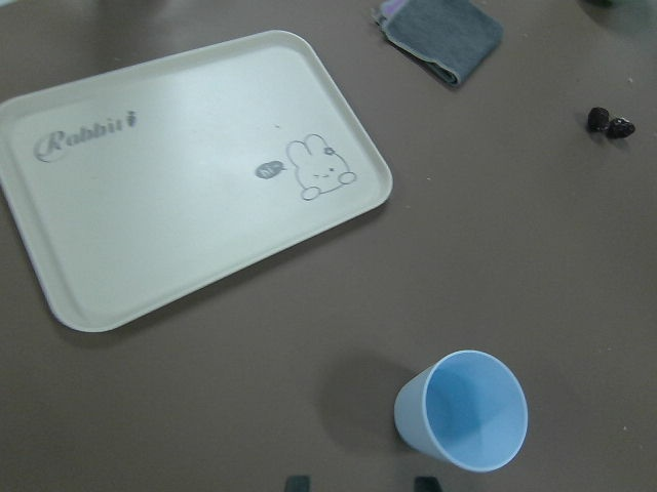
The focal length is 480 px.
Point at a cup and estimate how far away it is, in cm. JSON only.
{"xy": [462, 410], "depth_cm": 38.7}
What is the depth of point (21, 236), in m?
0.371
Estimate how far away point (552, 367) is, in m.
0.439
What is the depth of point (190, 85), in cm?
45.6
